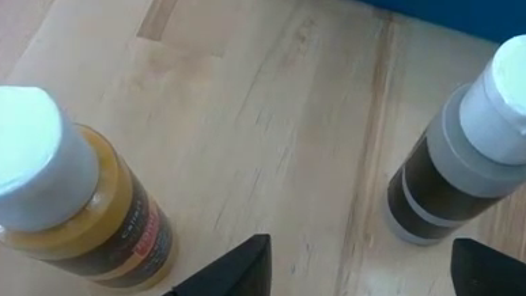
The side of the image the yellow-brown bottle located at column 46, row 194 must move toward to reach the grey bottle located at column 491, row 133 is the right.
Along the image's vertical axis, the grey bottle located at column 491, row 133 is displaced from the yellow-brown bottle located at column 46, row 194 in this direction: up.
